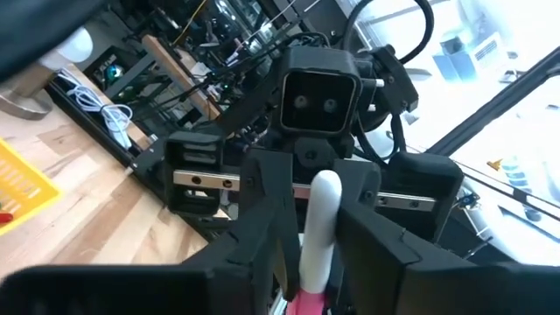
To center the gripper on the yellow tray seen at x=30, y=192, go left or right? Return JSON.
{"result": "left"}
Given the gripper's current pointing direction, how far ahead of the fingertips is the yellow tray in millimeters? A rough figure will do. Return JSON.
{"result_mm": 174}
